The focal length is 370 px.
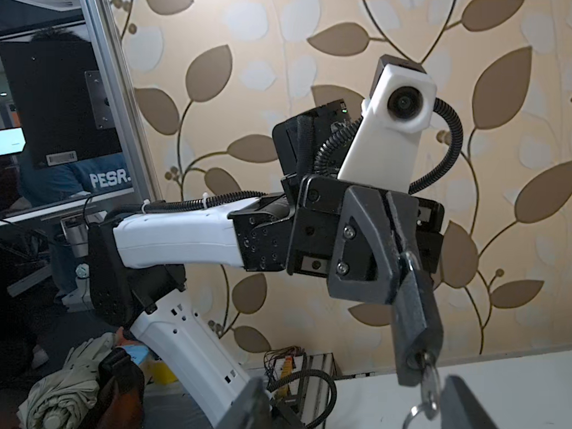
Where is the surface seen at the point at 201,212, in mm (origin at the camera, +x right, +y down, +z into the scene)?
(-82, -4, 407)

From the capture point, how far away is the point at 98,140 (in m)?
0.895

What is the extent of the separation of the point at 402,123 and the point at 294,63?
1.672 ft

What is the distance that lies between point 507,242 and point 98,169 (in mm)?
926

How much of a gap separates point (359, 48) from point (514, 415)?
0.636 meters

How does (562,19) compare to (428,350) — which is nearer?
(428,350)

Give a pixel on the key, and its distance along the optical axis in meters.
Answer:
[429, 378], 0.135 meters

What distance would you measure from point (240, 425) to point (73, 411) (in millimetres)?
722

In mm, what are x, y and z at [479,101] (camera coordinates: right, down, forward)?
(358, -194, 620)

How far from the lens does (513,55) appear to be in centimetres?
58.5

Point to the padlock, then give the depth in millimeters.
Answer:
(414, 322), 135 millimeters

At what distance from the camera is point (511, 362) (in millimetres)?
657

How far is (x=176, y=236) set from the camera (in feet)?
1.377

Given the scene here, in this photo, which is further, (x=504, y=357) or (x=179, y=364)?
(x=504, y=357)

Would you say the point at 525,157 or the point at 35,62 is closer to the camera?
the point at 525,157

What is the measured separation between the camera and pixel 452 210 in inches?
27.05

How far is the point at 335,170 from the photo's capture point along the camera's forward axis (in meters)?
0.300

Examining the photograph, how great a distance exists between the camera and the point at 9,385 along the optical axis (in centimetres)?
82.5

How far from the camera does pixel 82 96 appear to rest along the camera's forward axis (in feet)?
2.822
